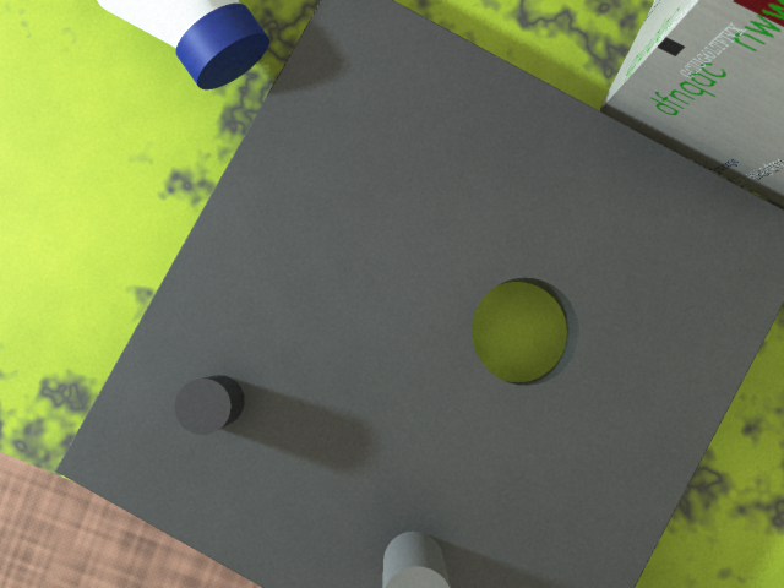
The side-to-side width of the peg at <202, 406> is 1.8 centimetres.
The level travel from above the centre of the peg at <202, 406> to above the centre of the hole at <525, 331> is 11.0 centimetres.
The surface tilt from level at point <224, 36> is 8 deg.
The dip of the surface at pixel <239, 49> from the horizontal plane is 90 deg.
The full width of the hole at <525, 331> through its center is 3.8 centimetres.
